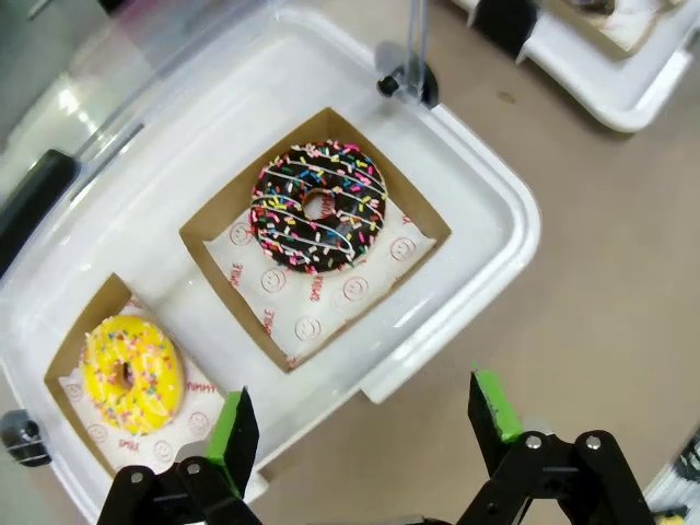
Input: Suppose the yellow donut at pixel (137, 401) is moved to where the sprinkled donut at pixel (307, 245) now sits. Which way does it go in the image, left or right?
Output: Right.
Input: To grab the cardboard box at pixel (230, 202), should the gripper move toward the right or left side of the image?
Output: Left.
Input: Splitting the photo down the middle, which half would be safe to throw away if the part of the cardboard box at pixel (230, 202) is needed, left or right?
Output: Right.
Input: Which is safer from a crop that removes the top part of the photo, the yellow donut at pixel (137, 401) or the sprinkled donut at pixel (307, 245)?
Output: The yellow donut.
